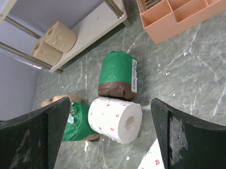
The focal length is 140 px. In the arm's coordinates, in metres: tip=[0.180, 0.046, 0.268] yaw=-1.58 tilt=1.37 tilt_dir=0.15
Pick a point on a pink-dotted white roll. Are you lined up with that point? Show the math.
Pink-dotted white roll: at (115, 120)
Where the gripper would land if lowered vertically: (179, 126)
Offset right in the image ~ -0.117 m
Offset up in the image ~ 0.012 m
Image right, in the arm's axes = (cos(yaw), sin(yaw)) = (cos(-1.58), sin(-1.58)) = (-0.009, -1.000)
Image up, in the arm's axes = (-sin(yaw), cos(yaw)) = (1.000, -0.009)
Move = offset right * image right + offset up * image up = -0.117 * (-0.009, -1.000) + 0.012 * (1.000, -0.009) = (0.013, 0.117) m
Goal = tip + move = (0.180, 0.046) + (0.013, 0.117) = (0.193, 0.163) m
Distance to move = sqrt(0.013**2 + 0.117**2) = 0.118 m
Lined up (within 0.02 m)? 0.118 >= 0.02, so no
